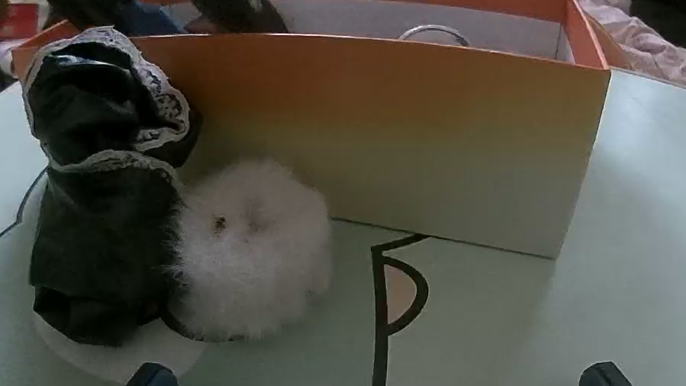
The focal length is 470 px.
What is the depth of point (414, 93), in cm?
12.6
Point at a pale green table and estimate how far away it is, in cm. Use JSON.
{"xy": [669, 249], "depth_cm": 15.6}
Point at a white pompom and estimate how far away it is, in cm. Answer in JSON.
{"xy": [249, 265], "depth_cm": 11.8}
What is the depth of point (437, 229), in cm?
16.0
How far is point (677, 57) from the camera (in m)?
0.549
